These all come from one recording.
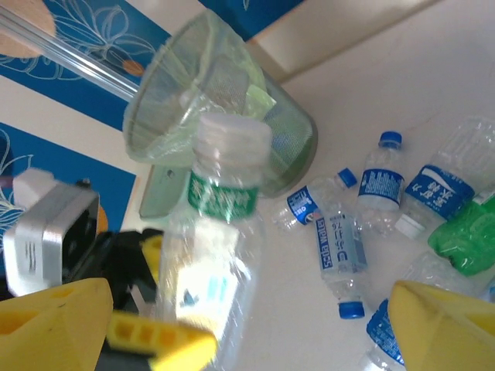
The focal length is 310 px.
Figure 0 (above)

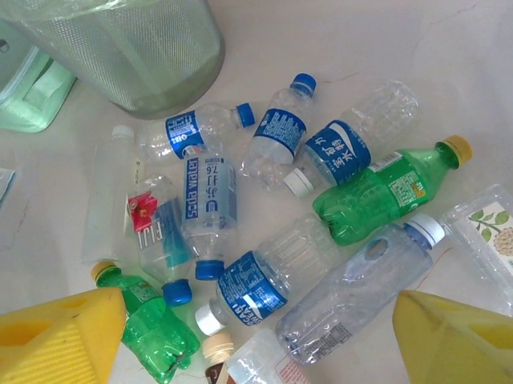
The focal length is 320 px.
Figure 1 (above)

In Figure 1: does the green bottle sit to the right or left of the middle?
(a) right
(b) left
a
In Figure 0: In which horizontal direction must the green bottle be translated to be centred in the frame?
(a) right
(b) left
b
